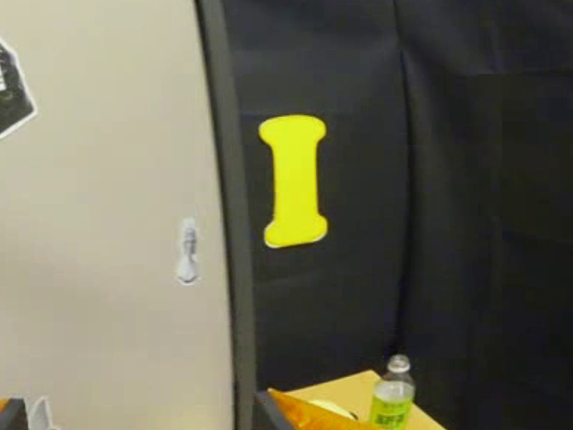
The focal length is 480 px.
<question>Which has the larger distance to the camera, the point at (375, 181) or the point at (520, 129)?</question>
<answer>The point at (375, 181).</answer>
<question>I need the actual distance from the point at (396, 59) to the point at (445, 343), not the on-screen one. (in millimetres) Roughly is fine.</question>
<answer>~764 mm.</answer>
<question>Give me the range from the camera to the point at (445, 343). (in millimetres) Roughly is fine.</question>
<answer>~1128 mm.</answer>
